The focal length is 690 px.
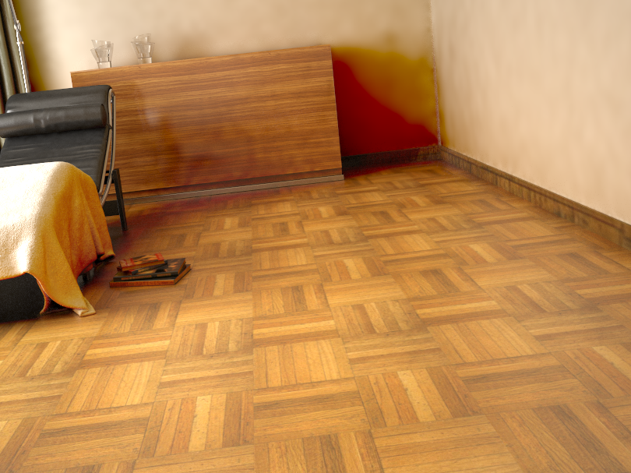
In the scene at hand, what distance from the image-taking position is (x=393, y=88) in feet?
16.1

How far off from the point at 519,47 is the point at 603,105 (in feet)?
2.70

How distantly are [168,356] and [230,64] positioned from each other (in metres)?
2.69

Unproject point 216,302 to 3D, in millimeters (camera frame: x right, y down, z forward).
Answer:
(-357, 236, 2483)

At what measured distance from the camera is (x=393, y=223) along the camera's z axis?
3343 millimetres

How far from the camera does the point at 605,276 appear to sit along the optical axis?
7.79 feet

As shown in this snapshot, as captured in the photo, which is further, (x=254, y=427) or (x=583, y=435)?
(x=254, y=427)

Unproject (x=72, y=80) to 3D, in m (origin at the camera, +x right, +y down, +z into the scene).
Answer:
(-1.55, -0.99, 4.26)

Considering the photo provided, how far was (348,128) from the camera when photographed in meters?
4.95

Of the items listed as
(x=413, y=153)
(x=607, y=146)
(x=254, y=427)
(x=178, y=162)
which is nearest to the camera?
(x=254, y=427)

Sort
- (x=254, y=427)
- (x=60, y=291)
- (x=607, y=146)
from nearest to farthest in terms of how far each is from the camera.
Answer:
(x=254, y=427), (x=60, y=291), (x=607, y=146)

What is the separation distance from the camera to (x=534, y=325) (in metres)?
2.04

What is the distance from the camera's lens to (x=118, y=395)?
1.85 m

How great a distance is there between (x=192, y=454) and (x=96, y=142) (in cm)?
245

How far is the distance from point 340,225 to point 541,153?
1.01 metres

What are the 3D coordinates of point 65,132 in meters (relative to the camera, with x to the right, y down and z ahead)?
(-1.36, -0.56, 3.68)

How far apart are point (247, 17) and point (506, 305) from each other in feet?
10.5

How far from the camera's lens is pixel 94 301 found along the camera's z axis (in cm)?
262

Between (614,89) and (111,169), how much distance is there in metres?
2.49

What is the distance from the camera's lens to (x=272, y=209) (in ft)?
12.9

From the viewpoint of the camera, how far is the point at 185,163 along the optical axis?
4459 mm

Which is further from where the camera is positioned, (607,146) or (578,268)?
(607,146)

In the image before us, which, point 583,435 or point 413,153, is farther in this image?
point 413,153
